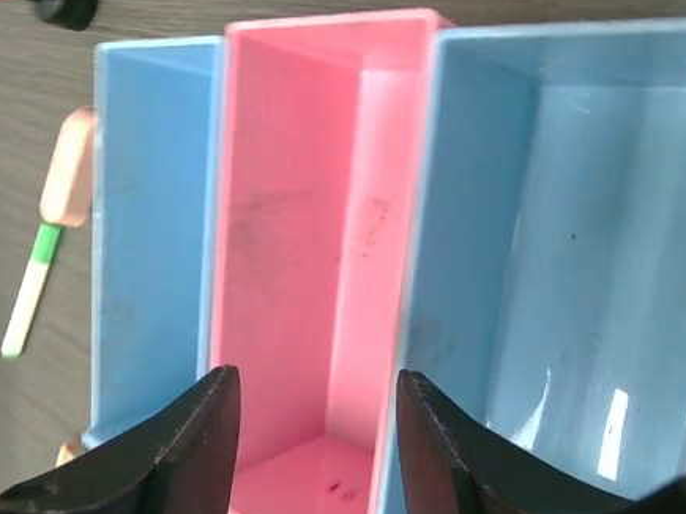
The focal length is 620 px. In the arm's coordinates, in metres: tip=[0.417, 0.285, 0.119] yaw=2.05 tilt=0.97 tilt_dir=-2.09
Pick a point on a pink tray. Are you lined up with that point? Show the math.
Pink tray: at (327, 90)
Where the gripper would land, going straight down: (440, 346)
Error right in the image ≈ -0.056 m
Error up in the image ≈ 0.090 m
Image right, in the arm's axes = (cos(yaw), sin(yaw)) = (cos(2.05), sin(2.05)) = (-0.461, 0.887)
Image up, in the arm's axes = (-sin(yaw), cos(yaw)) = (-0.887, -0.461)
Move = error right · image right + error up · image up = -0.056 · (-0.461, 0.887) + 0.090 · (-0.887, -0.461) = (-0.054, -0.091) m
Goal = tip + move = (0.417, 0.285) + (-0.054, -0.091) = (0.363, 0.194) m
Distance to move = √((-0.054)² + (-0.091)²) = 0.106 m
Lined up (within 0.02 m)? 0.106 ≥ 0.02, so no
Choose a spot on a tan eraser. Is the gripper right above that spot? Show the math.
Tan eraser: at (67, 193)
Where the gripper would land, going straight down: (440, 346)
Error right in the image ≈ -0.215 m
Error up in the image ≈ 0.057 m
Image right, in the arm's axes = (cos(yaw), sin(yaw)) = (cos(2.05), sin(2.05)) = (-0.461, 0.887)
Image up, in the arm's axes = (-sin(yaw), cos(yaw)) = (-0.887, -0.461)
Move = error right · image right + error up · image up = -0.215 · (-0.461, 0.887) + 0.057 · (-0.887, -0.461) = (0.049, -0.217) m
Goal = tip + move = (0.417, 0.285) + (0.049, -0.217) = (0.466, 0.068) m
Distance to move = √(0.049² + (-0.217)²) = 0.222 m
Lined up (within 0.02 m)? 0.222 ≥ 0.02, so no
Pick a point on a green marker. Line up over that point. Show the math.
Green marker: at (46, 243)
Where the gripper would land, going straight down: (440, 346)
Error right in the image ≈ -0.297 m
Error up in the image ≈ 0.030 m
Image right, in the arm's axes = (cos(yaw), sin(yaw)) = (cos(2.05), sin(2.05)) = (-0.461, 0.887)
Image up, in the arm's axes = (-sin(yaw), cos(yaw)) = (-0.887, -0.461)
Move = error right · image right + error up · image up = -0.297 · (-0.461, 0.887) + 0.030 · (-0.887, -0.461) = (0.110, -0.277) m
Goal = tip + move = (0.417, 0.285) + (0.110, -0.277) = (0.527, 0.008) m
Distance to move = √(0.110² + (-0.277)²) = 0.298 m
Already lined up (within 0.02 m)? 0.298 ≥ 0.02, so no
